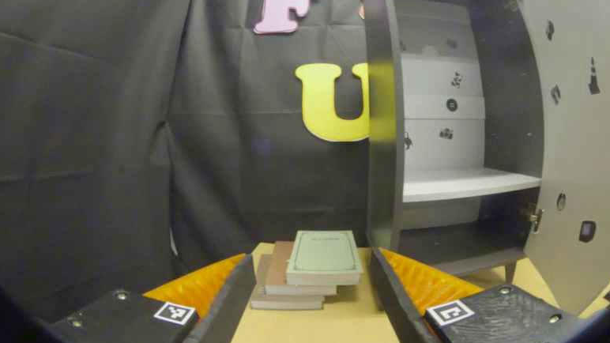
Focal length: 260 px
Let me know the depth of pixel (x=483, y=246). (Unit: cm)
The camera is 49.8cm from pixel (x=483, y=246).
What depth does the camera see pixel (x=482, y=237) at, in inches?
That's 21.6in.
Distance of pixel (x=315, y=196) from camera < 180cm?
yep
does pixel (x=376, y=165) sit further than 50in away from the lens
nope
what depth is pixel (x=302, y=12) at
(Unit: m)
I'd estimate 0.874m.
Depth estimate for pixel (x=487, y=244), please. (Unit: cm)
Estimated at 50.2cm.
